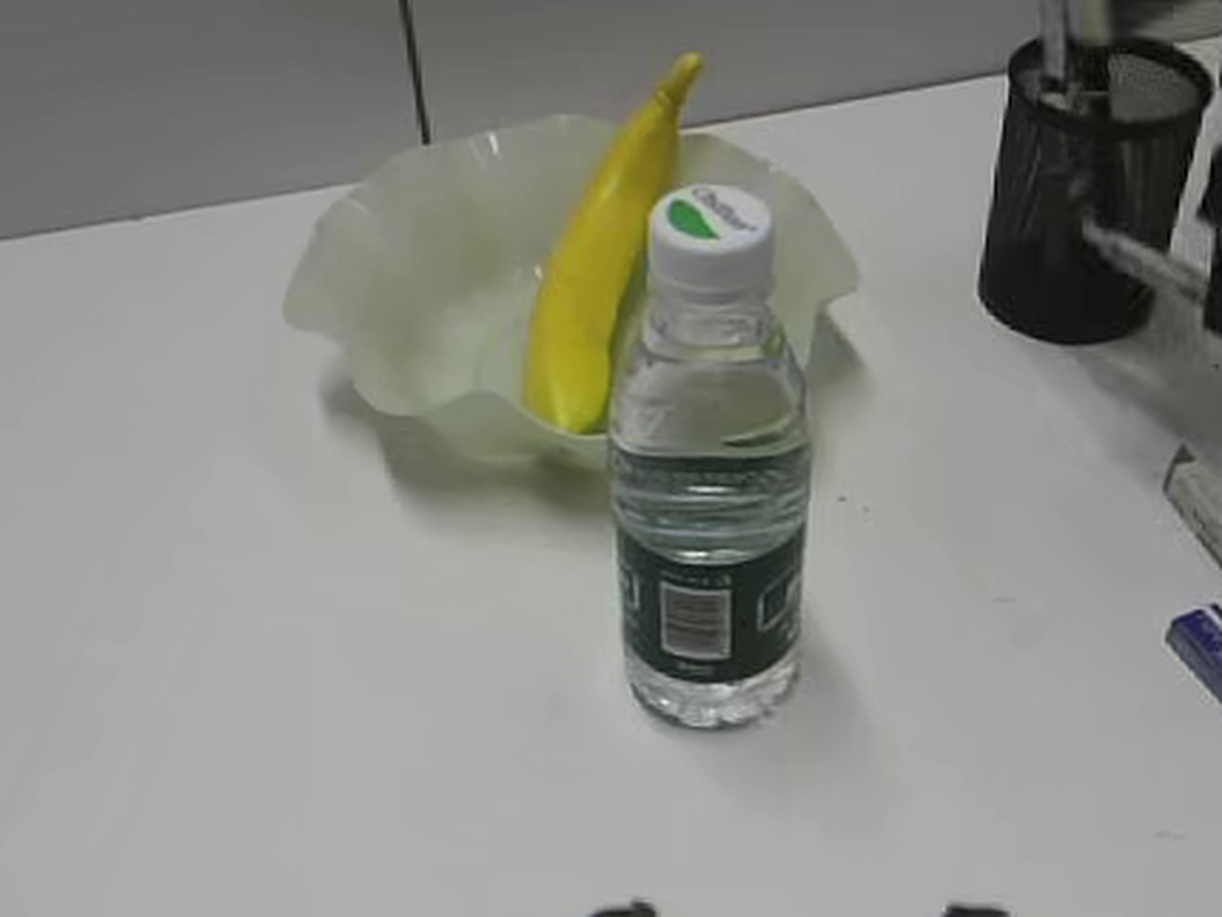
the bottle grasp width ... 5.6 cm
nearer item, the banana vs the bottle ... the bottle
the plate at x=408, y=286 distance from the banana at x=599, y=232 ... 8.4 cm
